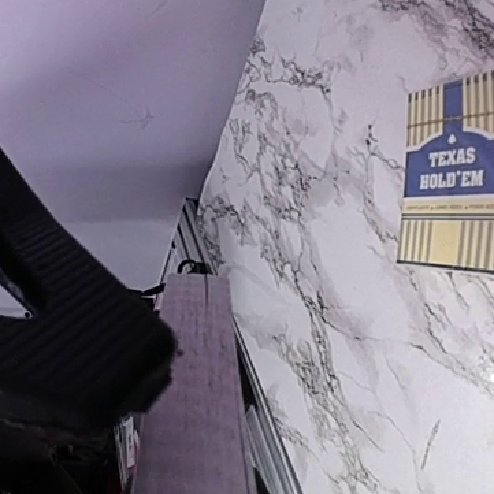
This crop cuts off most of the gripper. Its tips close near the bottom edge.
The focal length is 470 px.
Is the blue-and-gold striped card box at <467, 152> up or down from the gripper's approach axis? up
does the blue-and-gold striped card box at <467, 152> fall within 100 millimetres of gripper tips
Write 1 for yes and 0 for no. 0
